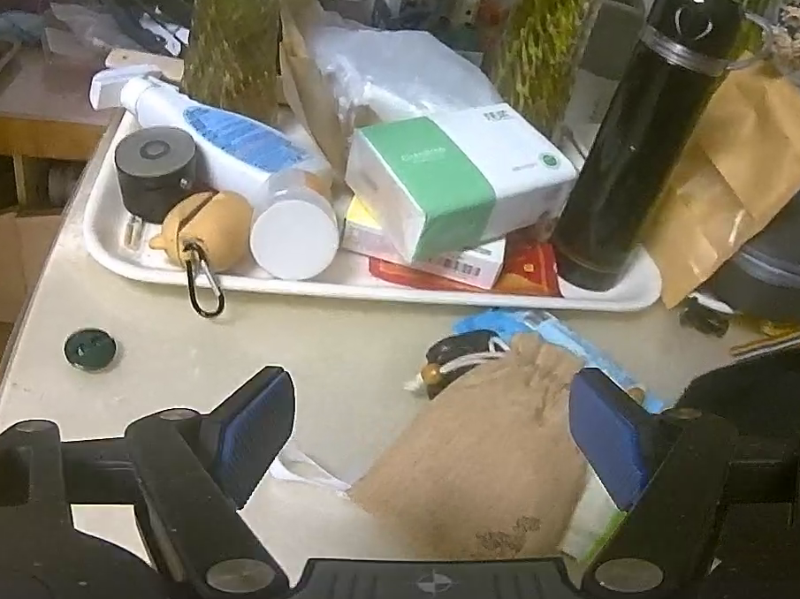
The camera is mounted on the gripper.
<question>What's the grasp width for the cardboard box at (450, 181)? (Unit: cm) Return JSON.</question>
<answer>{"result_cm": 9.6}</answer>
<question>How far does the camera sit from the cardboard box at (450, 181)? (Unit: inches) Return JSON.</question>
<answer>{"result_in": 16.1}</answer>
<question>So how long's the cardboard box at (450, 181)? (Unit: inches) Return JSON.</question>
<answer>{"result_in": 5.5}</answer>
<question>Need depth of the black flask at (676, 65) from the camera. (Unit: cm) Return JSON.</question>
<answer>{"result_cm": 39.8}</answer>
